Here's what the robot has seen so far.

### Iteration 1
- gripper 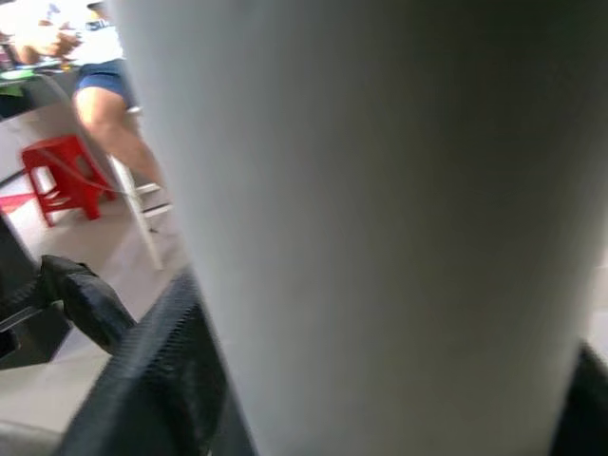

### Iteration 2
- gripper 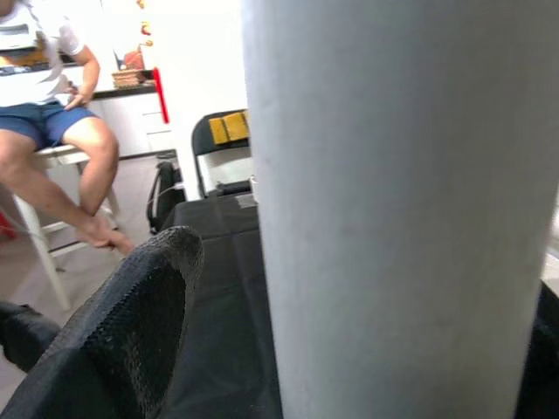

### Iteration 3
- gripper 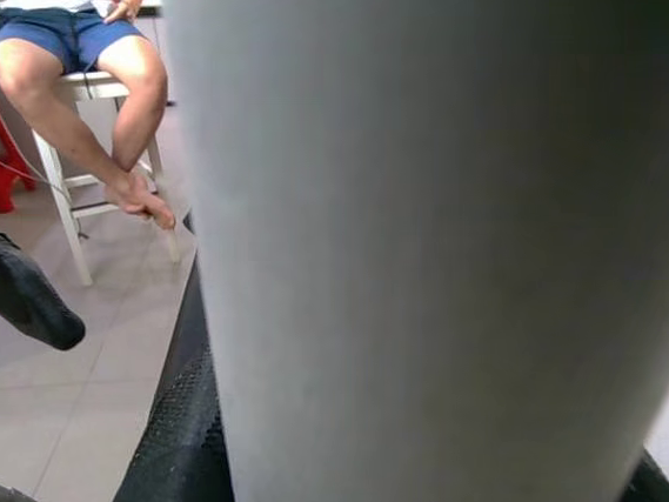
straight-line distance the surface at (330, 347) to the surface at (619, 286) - 30 mm
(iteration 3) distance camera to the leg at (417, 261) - 47 mm
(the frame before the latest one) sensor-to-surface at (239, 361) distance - 263 mm
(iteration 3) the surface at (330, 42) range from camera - 43 mm
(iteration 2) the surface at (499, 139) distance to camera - 42 mm
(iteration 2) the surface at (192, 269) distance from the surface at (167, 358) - 23 mm
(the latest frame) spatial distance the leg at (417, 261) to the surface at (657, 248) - 23 mm
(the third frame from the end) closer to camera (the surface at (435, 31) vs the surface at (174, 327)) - The surface at (435, 31)
